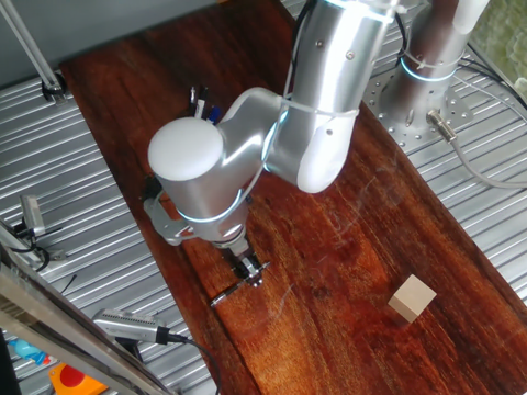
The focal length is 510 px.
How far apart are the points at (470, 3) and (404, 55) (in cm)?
21.9
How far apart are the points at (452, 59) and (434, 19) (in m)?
0.111
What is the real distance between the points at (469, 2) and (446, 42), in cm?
11.1
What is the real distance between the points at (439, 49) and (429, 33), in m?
0.041
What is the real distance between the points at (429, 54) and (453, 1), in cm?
14.0
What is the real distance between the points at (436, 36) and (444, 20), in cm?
4.2
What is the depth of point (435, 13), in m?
0.945
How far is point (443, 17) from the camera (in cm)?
93.8
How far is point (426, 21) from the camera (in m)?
0.974
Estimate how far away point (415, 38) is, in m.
1.018
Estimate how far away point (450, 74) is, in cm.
107.7
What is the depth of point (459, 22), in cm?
93.1
